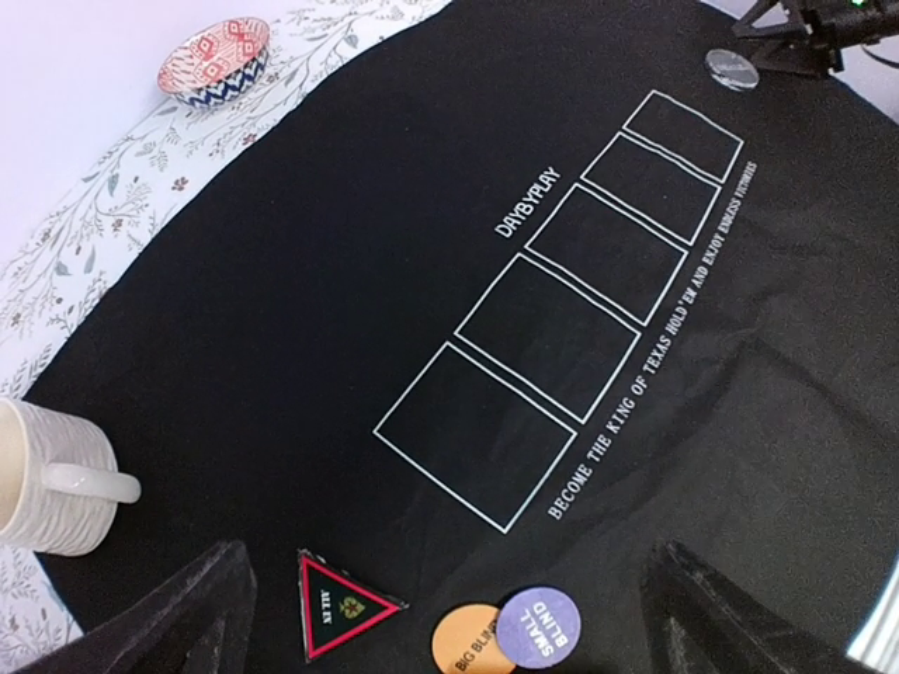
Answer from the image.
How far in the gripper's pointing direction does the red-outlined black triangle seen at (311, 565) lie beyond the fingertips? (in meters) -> 0.096
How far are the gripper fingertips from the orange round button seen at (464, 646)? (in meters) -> 0.173
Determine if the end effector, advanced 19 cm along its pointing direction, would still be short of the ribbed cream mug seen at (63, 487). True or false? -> False
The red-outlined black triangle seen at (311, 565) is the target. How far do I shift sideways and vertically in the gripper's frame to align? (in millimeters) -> left: 75, down: 132
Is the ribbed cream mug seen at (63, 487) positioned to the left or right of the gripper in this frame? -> left
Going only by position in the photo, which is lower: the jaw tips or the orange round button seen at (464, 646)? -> The orange round button seen at (464, 646)
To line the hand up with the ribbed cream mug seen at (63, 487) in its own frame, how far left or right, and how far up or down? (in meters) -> left: 0.210, down: 0.075
